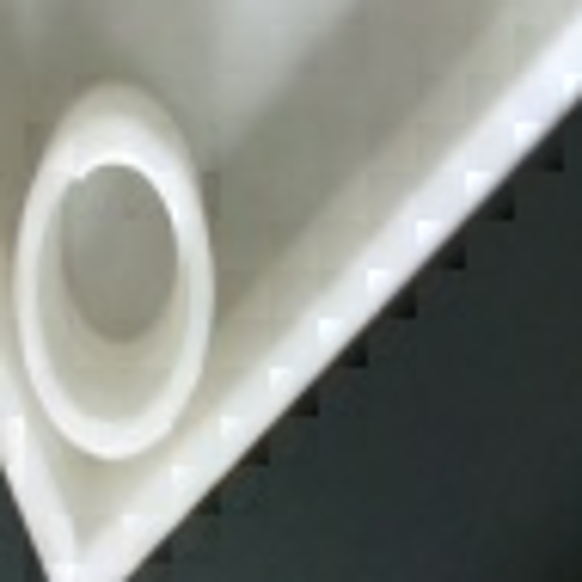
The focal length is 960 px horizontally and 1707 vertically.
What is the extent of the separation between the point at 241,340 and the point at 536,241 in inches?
2.43

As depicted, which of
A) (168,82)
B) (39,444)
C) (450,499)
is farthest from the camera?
(450,499)

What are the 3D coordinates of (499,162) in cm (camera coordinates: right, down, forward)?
(3.3, -1.1, 16.0)

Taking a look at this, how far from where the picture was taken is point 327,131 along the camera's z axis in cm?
18.4

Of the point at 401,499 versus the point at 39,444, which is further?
the point at 401,499

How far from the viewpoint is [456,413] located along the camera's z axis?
19.8cm

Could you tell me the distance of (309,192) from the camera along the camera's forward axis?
0.18 m

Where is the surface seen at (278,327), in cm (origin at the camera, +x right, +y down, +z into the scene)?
(-0.2, 0.3, 16.4)

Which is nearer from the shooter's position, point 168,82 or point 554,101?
point 554,101

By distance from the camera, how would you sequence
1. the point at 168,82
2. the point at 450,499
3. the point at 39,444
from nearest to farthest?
1. the point at 39,444
2. the point at 168,82
3. the point at 450,499

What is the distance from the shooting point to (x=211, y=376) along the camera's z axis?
169 mm

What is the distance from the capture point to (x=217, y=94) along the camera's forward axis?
180 millimetres

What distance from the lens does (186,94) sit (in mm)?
179

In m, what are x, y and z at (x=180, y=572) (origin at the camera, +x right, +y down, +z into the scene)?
(-0.022, 0.032, 0.194)

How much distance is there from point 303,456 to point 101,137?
0.06m

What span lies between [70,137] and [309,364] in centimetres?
4.4

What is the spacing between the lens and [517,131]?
158 mm

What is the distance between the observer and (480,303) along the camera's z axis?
19.6cm

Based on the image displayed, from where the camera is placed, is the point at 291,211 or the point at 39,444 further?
the point at 291,211

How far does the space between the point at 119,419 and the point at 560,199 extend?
0.09 metres

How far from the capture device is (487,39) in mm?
184
